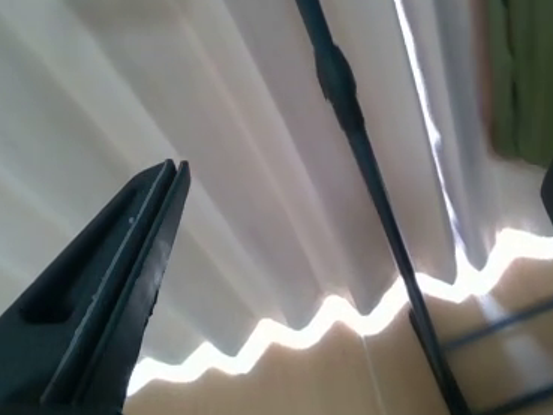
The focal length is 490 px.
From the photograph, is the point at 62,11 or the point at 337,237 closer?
the point at 62,11

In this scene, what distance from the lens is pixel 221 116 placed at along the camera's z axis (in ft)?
2.594

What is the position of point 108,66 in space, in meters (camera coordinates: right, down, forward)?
(-0.225, -0.190, 0.673)

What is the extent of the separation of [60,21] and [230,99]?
9.77 inches

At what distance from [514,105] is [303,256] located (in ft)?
1.830

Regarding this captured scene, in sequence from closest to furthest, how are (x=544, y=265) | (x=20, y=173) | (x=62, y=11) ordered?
1. (x=62, y=11)
2. (x=20, y=173)
3. (x=544, y=265)

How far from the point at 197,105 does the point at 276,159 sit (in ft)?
0.562

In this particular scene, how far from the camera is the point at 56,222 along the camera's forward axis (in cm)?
89.8

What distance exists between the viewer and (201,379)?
1.296 metres

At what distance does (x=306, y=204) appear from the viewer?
927 mm

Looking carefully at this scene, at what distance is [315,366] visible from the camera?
1.187 metres

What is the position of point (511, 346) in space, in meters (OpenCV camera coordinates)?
(0.508, 0.302, 1.014)

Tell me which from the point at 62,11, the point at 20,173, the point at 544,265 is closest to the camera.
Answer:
the point at 62,11

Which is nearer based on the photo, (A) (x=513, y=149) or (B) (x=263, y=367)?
(A) (x=513, y=149)

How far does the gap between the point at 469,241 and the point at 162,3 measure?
0.786 m

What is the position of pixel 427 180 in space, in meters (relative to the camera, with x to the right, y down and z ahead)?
(0.284, -0.052, 0.896)

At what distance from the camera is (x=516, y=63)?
67.9 centimetres

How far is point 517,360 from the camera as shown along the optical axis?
993 mm

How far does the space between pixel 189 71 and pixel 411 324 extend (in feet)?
2.562

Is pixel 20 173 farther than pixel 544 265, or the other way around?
pixel 544 265

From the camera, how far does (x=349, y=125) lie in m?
0.463

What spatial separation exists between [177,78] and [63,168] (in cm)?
25.7

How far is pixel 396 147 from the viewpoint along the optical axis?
841 mm
